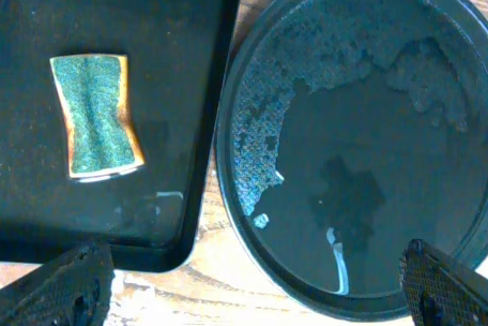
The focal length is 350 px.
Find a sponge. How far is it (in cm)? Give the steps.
Location: (91, 74)
Endpoints: (88, 55), (108, 176)
Size in pixels = sqrt((108 - 88)^2 + (176 - 55)^2) = 123 px
True size ≈ 9.4 cm
Distance from the camera = focal length * true size / size in pixels = 350 * 9.4 / 123 = 26.7 cm
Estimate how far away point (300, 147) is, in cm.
33.7
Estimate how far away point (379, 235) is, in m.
0.364
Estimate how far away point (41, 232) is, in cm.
27.3
